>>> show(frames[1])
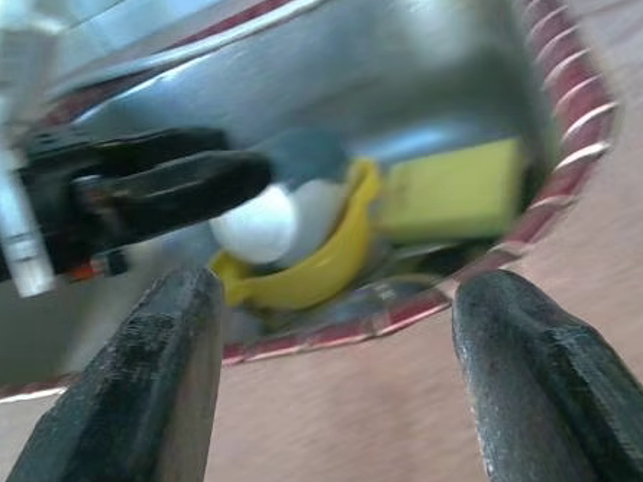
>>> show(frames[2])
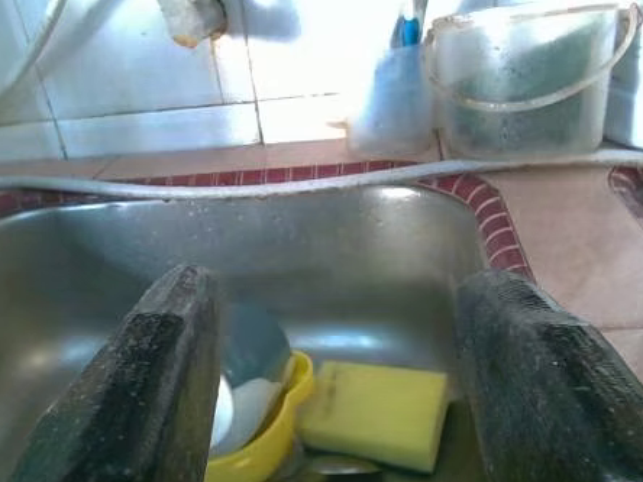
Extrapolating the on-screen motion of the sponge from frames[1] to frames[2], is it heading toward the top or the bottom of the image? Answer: the bottom
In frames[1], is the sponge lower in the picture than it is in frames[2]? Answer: no
